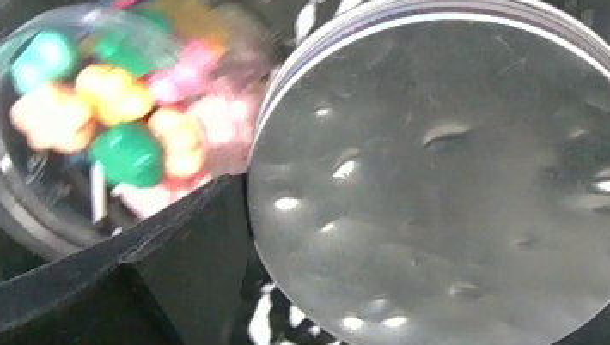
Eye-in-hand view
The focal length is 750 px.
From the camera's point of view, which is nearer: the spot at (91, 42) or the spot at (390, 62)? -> the spot at (390, 62)
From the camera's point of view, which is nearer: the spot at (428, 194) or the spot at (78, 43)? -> the spot at (428, 194)
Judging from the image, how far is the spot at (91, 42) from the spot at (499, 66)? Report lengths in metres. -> roughly 0.153 meters
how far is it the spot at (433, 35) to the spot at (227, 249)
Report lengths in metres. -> roughly 0.053 meters
